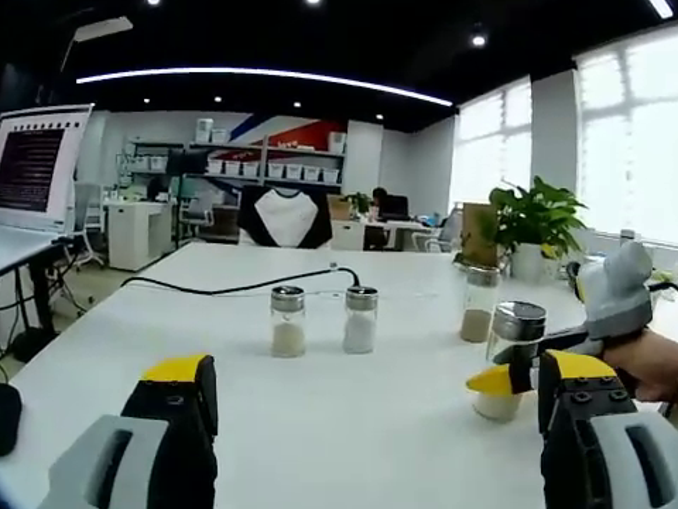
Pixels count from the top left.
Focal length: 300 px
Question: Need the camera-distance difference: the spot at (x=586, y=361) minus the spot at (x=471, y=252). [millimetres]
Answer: -934

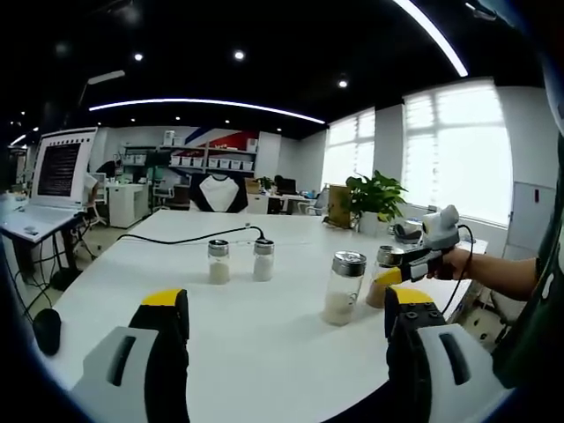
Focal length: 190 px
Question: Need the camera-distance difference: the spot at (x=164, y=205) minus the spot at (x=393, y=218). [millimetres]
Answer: 3041

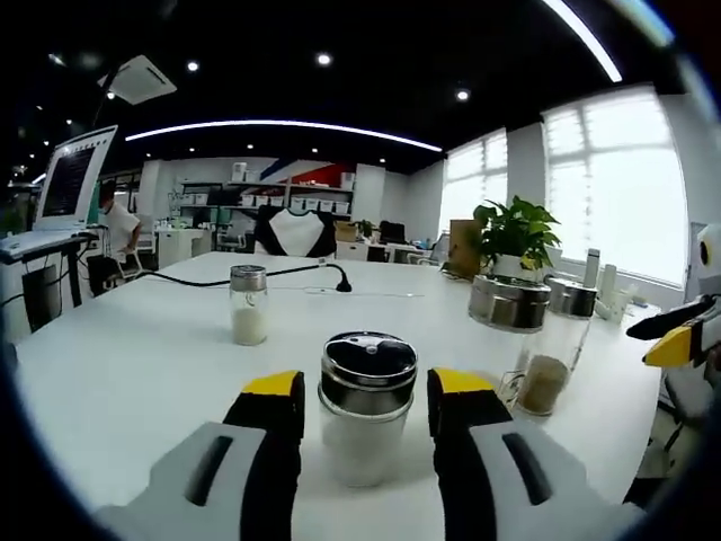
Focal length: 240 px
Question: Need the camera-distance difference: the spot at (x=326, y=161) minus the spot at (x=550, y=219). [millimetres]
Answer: 4461

